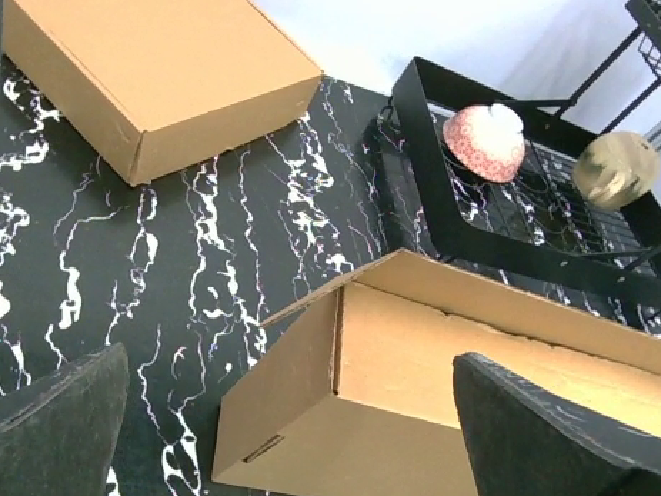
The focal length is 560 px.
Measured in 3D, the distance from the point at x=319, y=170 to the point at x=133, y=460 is 373 millimeters.
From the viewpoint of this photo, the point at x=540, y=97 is 889 millimeters away.
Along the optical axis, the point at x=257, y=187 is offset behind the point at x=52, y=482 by 473 millimeters.
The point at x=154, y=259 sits 448 millimeters from the camera.
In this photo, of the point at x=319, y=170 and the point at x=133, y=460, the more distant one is the point at x=319, y=170.
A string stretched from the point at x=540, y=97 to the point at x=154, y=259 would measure 684 millimeters.
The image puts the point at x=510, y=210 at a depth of 761 millimeters.
